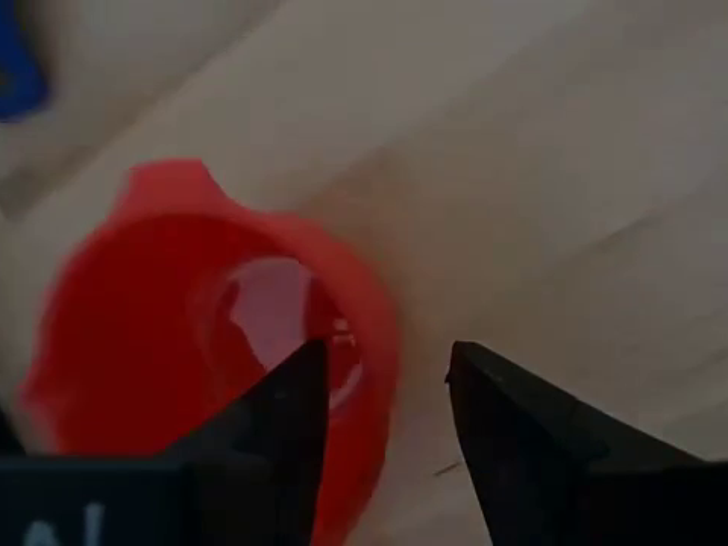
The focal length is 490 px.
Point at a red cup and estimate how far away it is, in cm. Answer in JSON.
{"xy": [203, 282], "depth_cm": 13.2}
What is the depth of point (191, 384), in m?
0.138
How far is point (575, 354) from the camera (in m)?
0.121
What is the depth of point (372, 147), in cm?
12.7
